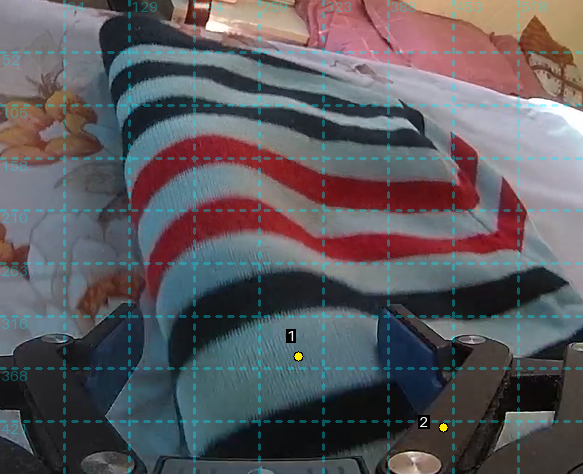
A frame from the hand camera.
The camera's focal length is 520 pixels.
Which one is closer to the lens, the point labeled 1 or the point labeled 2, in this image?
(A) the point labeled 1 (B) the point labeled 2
(B)
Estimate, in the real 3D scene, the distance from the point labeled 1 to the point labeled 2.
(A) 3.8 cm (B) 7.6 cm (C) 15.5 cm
(B)
